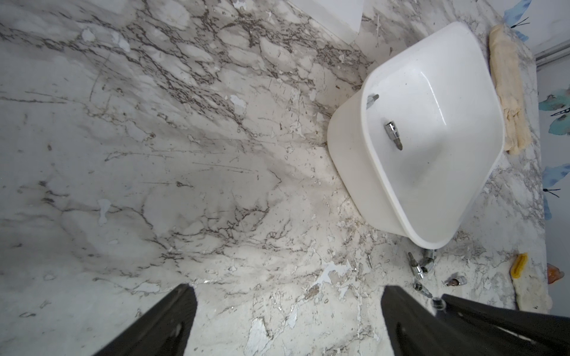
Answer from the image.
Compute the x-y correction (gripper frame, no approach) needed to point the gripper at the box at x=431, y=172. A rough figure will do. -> Right: 206 millimetres, down: 29 millimetres.
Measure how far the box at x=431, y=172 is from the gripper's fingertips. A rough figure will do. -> About 287 millimetres.
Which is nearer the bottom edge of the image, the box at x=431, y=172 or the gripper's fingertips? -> The gripper's fingertips.
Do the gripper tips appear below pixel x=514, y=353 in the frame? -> No.
